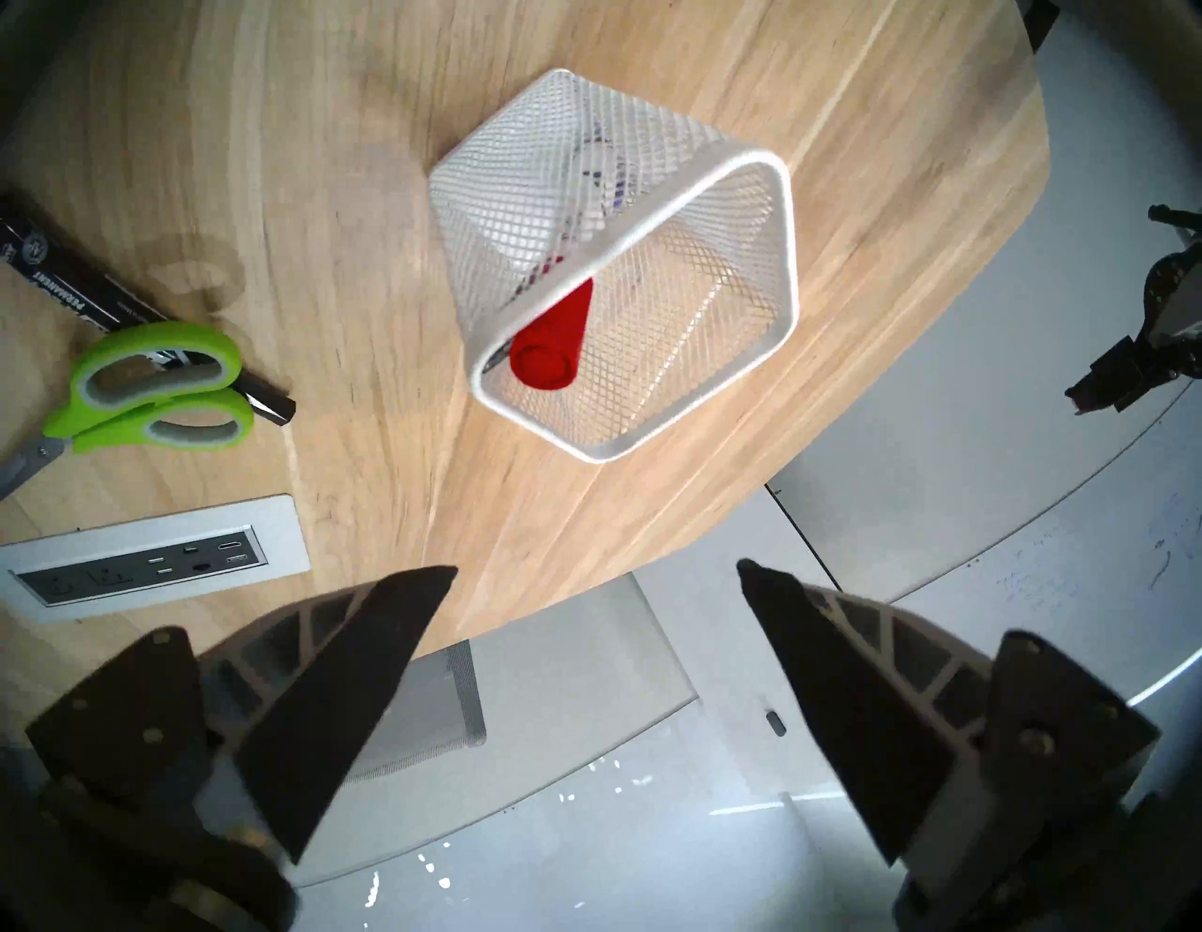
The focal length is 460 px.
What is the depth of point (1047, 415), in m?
1.336
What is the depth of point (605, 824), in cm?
205.3
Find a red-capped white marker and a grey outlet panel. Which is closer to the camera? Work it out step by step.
Red-capped white marker: at (550, 345), depth ≈ 10.6 cm
Grey outlet panel: at (150, 563), depth ≈ 25.6 cm
Compare the depths: 10.6 < 25.6
Closer to the camera: red-capped white marker
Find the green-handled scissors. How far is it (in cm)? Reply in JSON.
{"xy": [157, 391], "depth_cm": 15.1}
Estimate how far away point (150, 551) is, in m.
0.247
